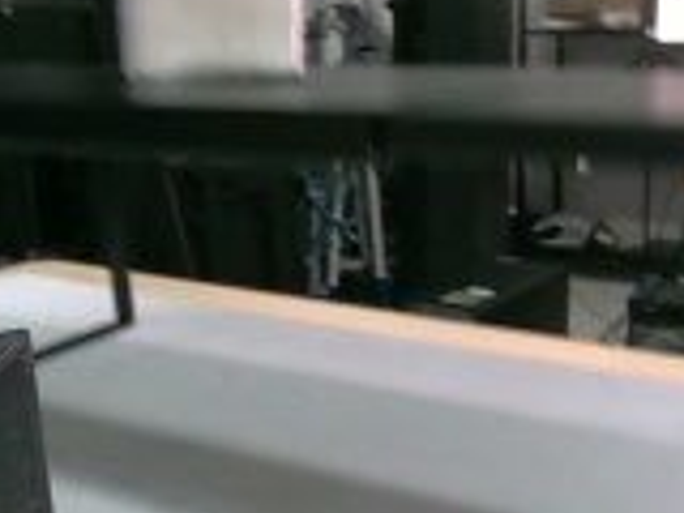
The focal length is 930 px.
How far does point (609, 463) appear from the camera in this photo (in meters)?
0.352

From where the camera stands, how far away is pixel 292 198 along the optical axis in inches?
89.53

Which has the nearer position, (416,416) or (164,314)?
(416,416)

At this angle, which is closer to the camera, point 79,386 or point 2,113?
point 2,113

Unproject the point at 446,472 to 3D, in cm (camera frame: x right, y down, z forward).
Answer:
(4.1, 8.3, 35.0)

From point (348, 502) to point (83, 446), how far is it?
0.408 ft

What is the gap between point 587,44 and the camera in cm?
325.4

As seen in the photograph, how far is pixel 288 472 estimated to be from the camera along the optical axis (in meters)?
0.357

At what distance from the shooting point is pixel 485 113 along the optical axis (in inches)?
7.80

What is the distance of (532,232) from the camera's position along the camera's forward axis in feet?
10.409

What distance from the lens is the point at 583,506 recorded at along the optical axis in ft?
1.052

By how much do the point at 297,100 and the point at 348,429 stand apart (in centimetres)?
19.9

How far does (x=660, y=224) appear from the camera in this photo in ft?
10.256

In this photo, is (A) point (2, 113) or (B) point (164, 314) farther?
(B) point (164, 314)

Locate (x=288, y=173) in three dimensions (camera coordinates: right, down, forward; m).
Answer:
(-0.122, -0.196, 2.246)

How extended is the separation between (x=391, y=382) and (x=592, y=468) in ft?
0.400

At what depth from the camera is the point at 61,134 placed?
0.257m

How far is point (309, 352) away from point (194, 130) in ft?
0.895

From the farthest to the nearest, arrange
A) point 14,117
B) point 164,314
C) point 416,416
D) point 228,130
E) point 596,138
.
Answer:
point 164,314 → point 416,416 → point 14,117 → point 228,130 → point 596,138

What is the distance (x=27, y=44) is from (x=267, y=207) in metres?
0.621

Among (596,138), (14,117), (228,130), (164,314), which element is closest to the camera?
(596,138)

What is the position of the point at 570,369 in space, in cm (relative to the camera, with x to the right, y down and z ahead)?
(11.4, 5.6, 45.3)

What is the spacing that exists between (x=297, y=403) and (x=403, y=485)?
3.71 inches
